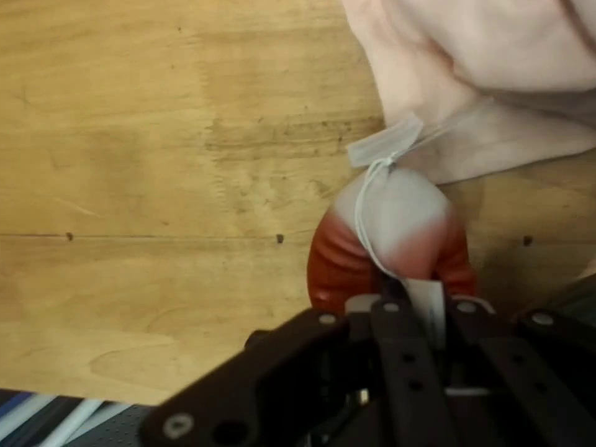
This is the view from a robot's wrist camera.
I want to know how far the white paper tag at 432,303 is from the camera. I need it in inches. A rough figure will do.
5 in

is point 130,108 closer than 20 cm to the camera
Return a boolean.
false

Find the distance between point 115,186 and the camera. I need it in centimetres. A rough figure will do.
30 cm

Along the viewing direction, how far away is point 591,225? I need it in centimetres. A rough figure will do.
22 cm

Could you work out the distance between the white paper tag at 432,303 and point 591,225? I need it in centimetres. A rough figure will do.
14 cm

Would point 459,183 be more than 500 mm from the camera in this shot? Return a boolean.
false

